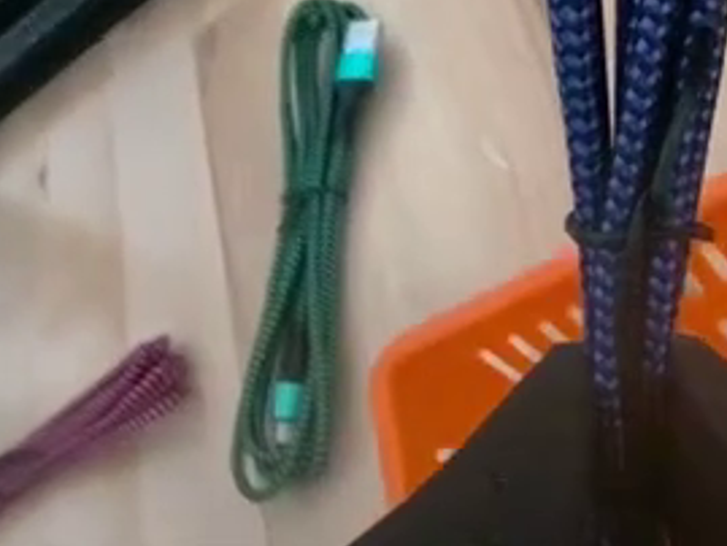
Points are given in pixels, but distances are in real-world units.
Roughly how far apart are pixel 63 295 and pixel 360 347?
0.154m

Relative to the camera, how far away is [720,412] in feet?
0.260

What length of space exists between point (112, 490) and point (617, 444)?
245 mm

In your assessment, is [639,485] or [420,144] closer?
[639,485]

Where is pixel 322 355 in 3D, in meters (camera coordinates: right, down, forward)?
(-0.010, 0.023, 0.258)

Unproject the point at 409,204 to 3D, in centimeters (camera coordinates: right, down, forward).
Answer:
(1.5, -2.1, 26.6)

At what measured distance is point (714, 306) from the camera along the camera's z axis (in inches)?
6.45

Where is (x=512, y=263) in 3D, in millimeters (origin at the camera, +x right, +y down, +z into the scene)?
(41, -3, 235)

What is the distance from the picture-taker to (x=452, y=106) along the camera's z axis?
0.885ft

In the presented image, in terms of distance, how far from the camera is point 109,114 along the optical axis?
39.4 centimetres

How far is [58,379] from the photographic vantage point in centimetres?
34.7

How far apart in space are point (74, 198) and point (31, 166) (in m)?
0.046

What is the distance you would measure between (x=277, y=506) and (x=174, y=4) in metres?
0.235

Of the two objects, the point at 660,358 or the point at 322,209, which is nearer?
the point at 660,358

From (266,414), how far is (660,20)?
204mm

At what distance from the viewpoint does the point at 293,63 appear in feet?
1.002

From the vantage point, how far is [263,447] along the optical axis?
25.7 centimetres

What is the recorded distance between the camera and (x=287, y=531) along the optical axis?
0.830 ft

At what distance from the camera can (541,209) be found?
235mm

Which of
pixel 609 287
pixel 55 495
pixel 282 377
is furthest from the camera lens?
pixel 55 495

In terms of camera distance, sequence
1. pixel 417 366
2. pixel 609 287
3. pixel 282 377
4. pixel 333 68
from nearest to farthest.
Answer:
pixel 609 287 < pixel 417 366 < pixel 282 377 < pixel 333 68

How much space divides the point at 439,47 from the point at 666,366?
0.686 feet
